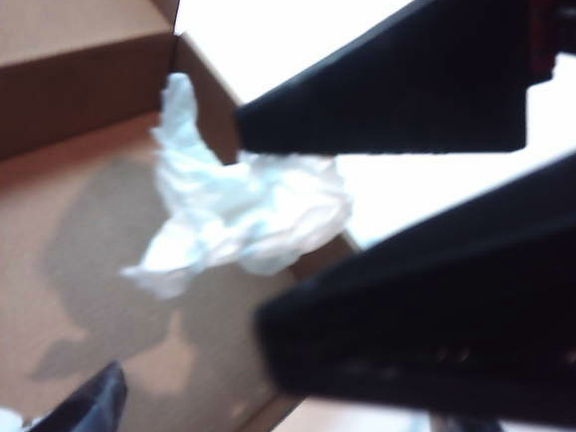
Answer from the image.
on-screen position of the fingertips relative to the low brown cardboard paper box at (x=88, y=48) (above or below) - below
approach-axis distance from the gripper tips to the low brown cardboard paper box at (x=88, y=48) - 160 millimeters
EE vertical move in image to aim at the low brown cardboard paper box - up
